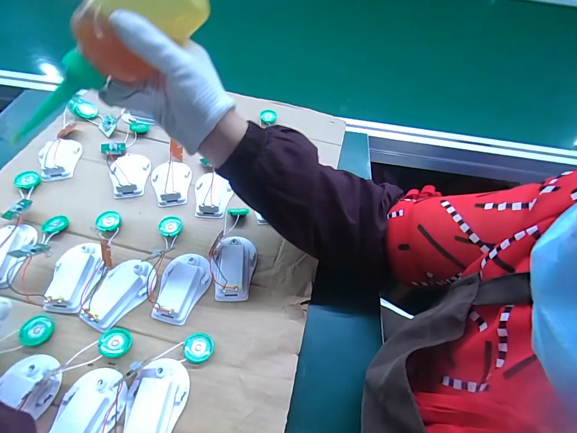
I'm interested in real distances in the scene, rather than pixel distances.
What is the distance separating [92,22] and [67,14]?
1.811 m

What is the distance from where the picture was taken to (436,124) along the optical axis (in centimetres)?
147.1

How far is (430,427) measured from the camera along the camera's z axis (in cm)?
21.8

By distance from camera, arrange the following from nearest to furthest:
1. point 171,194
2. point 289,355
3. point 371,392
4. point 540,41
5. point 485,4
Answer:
1. point 371,392
2. point 289,355
3. point 171,194
4. point 485,4
5. point 540,41

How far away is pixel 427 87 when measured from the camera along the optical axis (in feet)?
4.478

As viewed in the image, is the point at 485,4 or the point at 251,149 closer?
the point at 251,149

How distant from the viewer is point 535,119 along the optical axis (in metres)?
1.412

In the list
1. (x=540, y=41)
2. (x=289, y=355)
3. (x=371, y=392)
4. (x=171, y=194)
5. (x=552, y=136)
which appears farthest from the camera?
(x=552, y=136)

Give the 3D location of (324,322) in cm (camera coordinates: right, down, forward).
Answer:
(3.9, 11.5, 33.8)

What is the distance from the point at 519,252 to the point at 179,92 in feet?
0.920

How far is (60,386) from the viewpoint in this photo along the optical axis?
285mm

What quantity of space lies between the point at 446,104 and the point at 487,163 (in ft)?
3.258

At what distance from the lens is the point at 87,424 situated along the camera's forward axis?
26.2 cm

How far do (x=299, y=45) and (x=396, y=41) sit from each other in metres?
0.441

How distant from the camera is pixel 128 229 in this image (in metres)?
0.388

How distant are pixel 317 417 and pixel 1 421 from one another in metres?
0.236

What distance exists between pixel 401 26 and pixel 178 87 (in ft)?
3.999

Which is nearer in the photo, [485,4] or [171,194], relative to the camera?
[171,194]

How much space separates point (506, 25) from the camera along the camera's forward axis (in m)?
1.098

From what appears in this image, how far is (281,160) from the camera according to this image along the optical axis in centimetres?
27.6

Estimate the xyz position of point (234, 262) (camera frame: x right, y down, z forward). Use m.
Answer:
(-0.063, 0.054, 0.359)

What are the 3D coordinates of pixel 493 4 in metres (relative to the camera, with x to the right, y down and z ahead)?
(0.684, -0.710, 1.035)

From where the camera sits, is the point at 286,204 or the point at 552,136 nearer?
the point at 286,204
